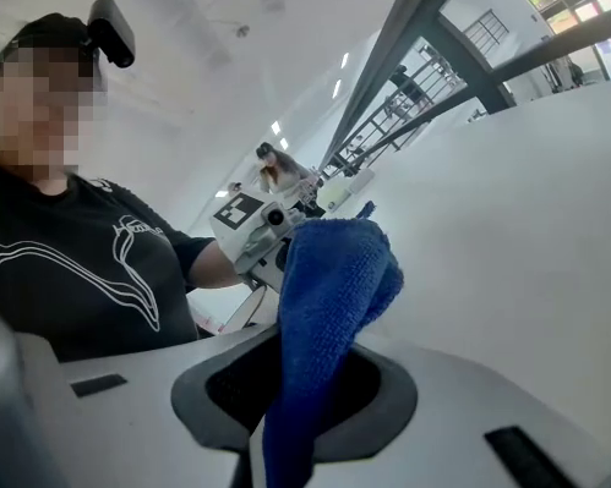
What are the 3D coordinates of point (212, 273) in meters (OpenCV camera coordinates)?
(-0.192, 0.062, 0.358)

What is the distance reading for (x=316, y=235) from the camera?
96 millimetres

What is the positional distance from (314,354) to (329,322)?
0.055 ft

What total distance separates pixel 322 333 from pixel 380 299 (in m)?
0.037

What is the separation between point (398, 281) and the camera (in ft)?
0.319

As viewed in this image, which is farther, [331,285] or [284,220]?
[284,220]

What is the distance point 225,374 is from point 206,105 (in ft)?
13.839

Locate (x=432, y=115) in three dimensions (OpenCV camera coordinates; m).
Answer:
(0.388, -0.385, 0.429)

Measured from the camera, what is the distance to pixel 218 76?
2.469 meters

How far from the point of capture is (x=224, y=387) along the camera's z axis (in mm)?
62

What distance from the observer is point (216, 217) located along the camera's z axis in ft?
0.744

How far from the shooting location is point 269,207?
0.702ft

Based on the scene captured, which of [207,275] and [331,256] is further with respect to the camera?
[207,275]

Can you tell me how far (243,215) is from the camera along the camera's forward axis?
0.215 metres

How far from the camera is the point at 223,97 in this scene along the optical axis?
280.3 centimetres

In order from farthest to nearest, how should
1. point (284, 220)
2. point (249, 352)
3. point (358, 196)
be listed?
point (358, 196) > point (284, 220) > point (249, 352)

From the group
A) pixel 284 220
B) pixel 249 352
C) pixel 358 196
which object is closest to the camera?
pixel 249 352

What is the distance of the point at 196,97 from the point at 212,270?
3927 mm

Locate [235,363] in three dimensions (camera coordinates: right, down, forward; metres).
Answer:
(-0.029, 0.051, 0.068)

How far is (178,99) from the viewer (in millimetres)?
2336

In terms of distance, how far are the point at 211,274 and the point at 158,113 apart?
376.9 centimetres

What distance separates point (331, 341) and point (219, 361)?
49 millimetres

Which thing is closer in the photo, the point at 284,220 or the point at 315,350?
the point at 315,350
